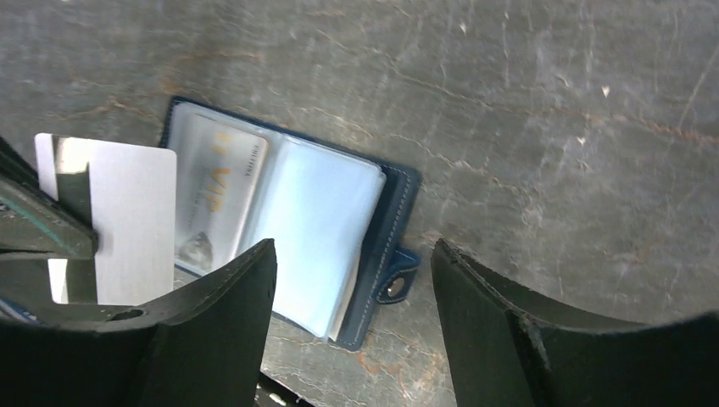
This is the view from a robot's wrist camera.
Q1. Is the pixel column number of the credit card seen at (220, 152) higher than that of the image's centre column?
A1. no

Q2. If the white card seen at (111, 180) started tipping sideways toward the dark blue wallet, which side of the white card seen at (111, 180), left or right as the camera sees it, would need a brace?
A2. right

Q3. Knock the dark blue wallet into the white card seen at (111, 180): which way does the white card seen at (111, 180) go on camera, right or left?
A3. left

